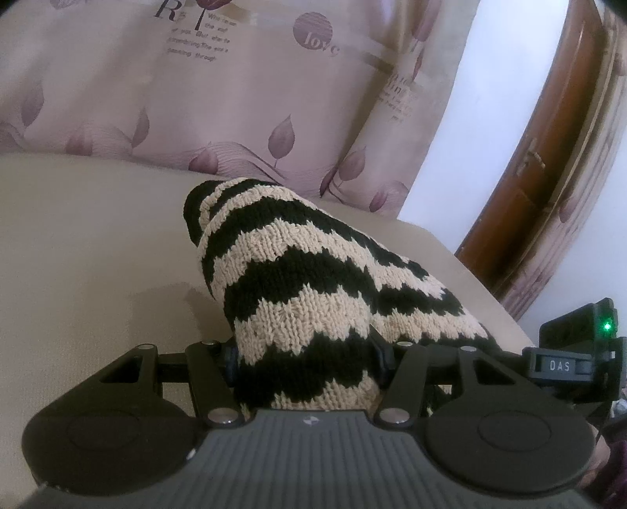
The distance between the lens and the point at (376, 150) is 59cm.
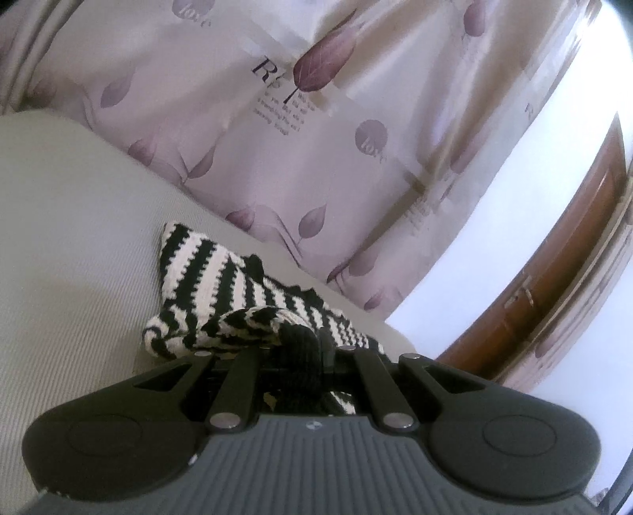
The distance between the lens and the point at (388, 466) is 4cm.
